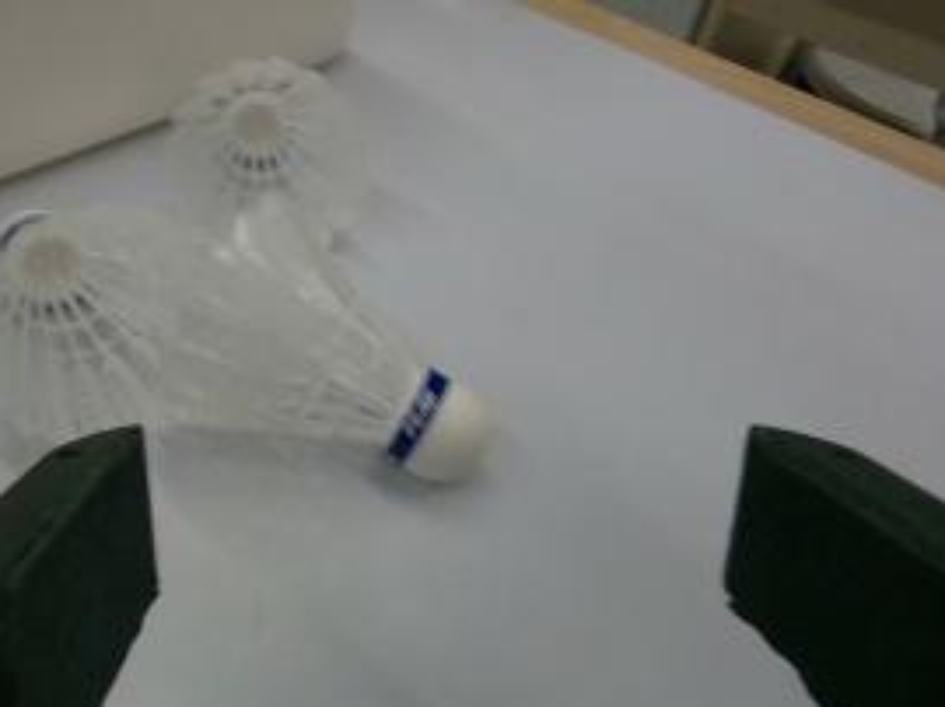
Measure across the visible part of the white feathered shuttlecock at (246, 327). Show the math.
Actual size ≈ 4.5 cm
Edge pixels: (228, 428), (259, 260)
Size in pixels = √((259 − 228)² + (428 − 260)²) = 171 px
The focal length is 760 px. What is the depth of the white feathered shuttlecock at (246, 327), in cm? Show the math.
Distance from the camera = focal length × actual size ÷ size in pixels = 760 × 4.5 ÷ 171 = 20.0 cm
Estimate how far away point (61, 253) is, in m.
0.198
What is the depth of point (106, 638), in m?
0.083
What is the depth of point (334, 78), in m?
0.346
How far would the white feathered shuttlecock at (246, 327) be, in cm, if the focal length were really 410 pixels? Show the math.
Distance from the camera = focal length × actual size ÷ size in pixels = 410 × 4.5 ÷ 171 = 10.8 cm
